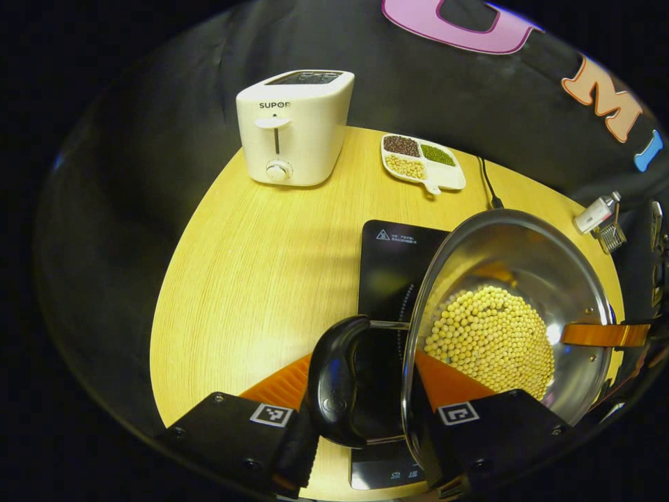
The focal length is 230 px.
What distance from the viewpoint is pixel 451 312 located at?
0.553 feet

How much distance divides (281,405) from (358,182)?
31.3 cm

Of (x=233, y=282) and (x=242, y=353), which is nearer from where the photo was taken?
(x=242, y=353)

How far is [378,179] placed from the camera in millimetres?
322

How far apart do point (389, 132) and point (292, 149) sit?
300 mm

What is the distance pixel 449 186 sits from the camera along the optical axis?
313 millimetres

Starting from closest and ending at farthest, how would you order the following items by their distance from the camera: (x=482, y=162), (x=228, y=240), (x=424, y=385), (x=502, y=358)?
(x=424, y=385) → (x=502, y=358) → (x=228, y=240) → (x=482, y=162)

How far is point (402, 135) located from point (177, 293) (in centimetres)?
49.6

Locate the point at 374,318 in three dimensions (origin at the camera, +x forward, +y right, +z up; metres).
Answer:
(0.167, 0.031, -0.061)

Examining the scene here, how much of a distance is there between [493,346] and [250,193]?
35.3 cm

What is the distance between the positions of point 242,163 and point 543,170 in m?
0.691

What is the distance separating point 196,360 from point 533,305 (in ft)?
1.207

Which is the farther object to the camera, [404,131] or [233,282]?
[404,131]

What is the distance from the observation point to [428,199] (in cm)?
31.0

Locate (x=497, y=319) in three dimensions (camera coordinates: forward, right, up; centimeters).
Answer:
(16.4, 15.5, -7.6)

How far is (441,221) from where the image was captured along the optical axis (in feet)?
0.948

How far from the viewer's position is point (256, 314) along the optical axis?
0.663ft

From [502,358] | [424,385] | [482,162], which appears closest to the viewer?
[424,385]

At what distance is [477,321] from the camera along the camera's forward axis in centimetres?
16.3

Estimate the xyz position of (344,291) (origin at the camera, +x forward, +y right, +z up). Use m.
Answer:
(0.222, 0.010, -0.046)

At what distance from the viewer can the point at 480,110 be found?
0.296 metres

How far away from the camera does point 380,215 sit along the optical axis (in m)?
0.283
